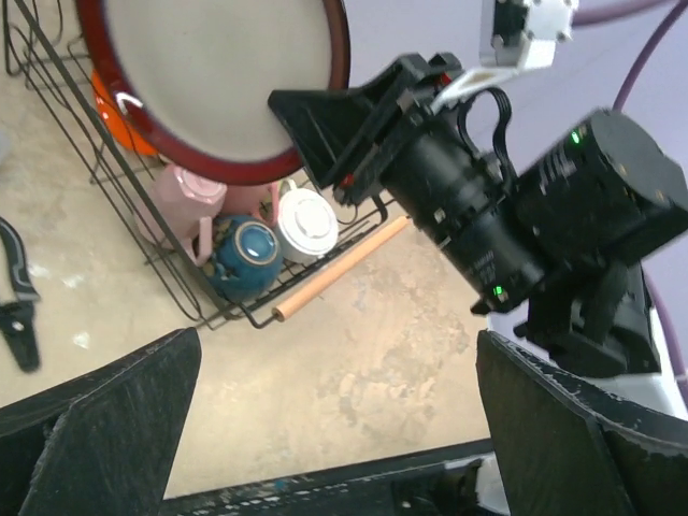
(1) How far is the point at <618, 299> from me, looking through this camera? A rough figure will do. Tell me briefly.
Solution: Approximately 25 cm.
(2) ok so the point at <122, 418> and the point at <220, 115>, which one is further away from the camera in this shot
Tell me briefly.
Solution: The point at <220, 115>.
(3) Which of the two, the point at <506, 280> or the point at <282, 49>, is further from the camera? Answer in a sentence.
Solution: The point at <282, 49>, it's more distant.
(4) What is the distance between the camera and the point at <312, 25>? A rough figure will do. Answer in a sentence.
Solution: It's roughly 29 cm from the lens.
(5) How far does the camera sit from the point at <219, 291>? A rough figure will do. Answer in a sentence.
Solution: The point at <219, 291> sits about 61 cm away.
(6) Compute the norm of the vector from the point at <122, 418> to the point at <618, 299>. A rough figure will do. Answer in a sentence.
Solution: I'd say 25 cm.
